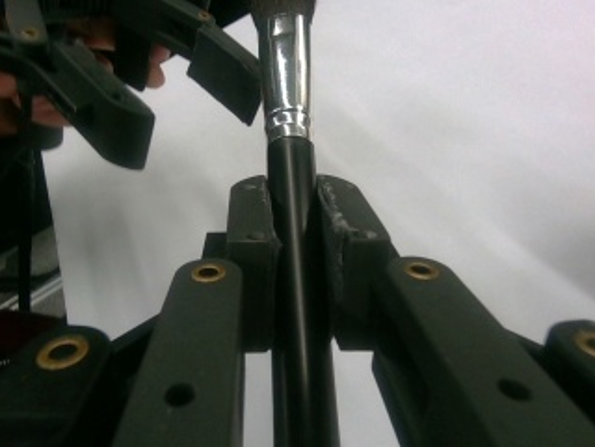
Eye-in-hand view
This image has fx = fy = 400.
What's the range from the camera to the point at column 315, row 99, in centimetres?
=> 33.9cm.
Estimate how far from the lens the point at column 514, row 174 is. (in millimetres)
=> 235mm.
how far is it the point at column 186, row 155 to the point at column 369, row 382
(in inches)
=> 9.4in.
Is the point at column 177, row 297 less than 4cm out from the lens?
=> No.
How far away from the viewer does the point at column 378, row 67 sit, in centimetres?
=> 34.1cm.
